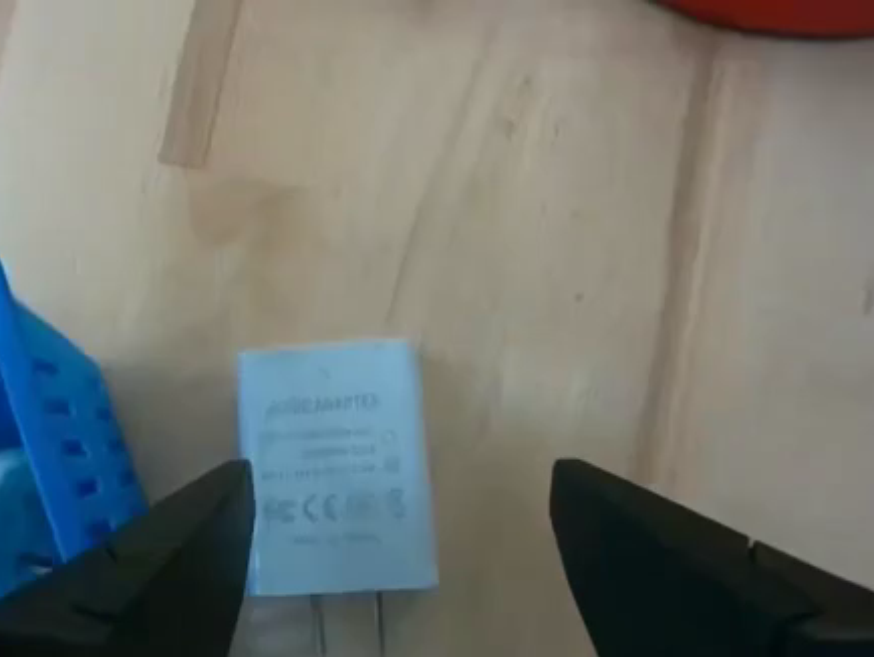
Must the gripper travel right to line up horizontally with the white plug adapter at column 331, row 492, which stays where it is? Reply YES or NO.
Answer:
NO
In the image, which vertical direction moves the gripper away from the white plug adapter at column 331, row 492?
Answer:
up
